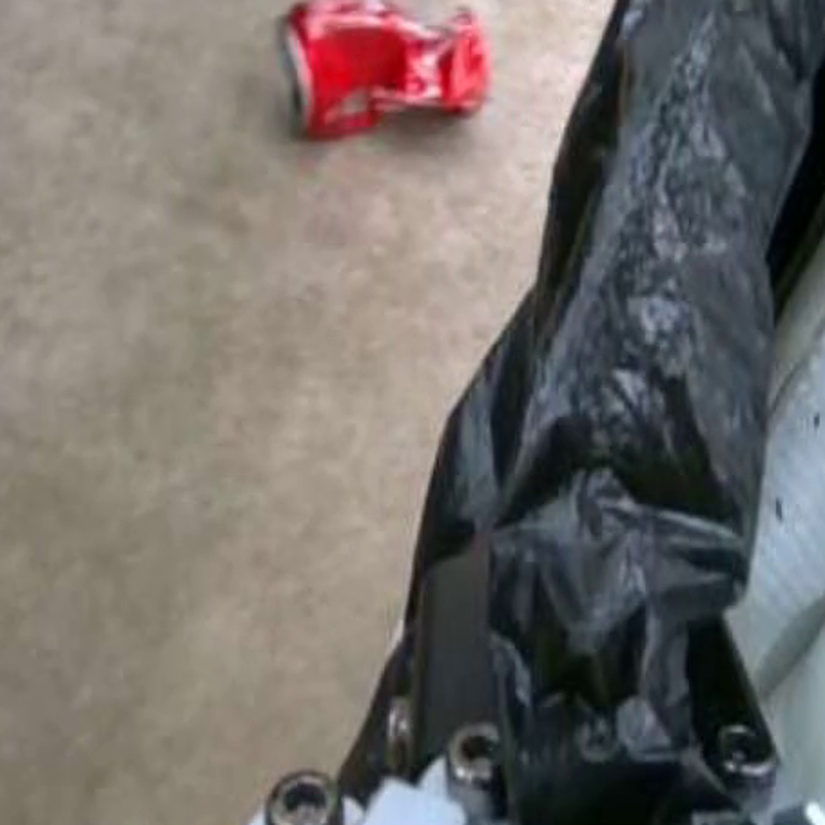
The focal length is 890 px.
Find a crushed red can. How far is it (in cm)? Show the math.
Pixel: (359, 55)
Edge pixels: (291, 72), (484, 39)
Span in pixels = sqrt((484 - 291)^2 + (72 - 39)^2) = 196 px
True span ≈ 12.5 cm
Depth = focal length * true span / span in pixels = 890 * 12.5 / 196 = 56.8 cm
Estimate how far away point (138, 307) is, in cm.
50.5
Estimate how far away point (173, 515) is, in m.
0.460
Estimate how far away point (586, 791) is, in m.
0.097
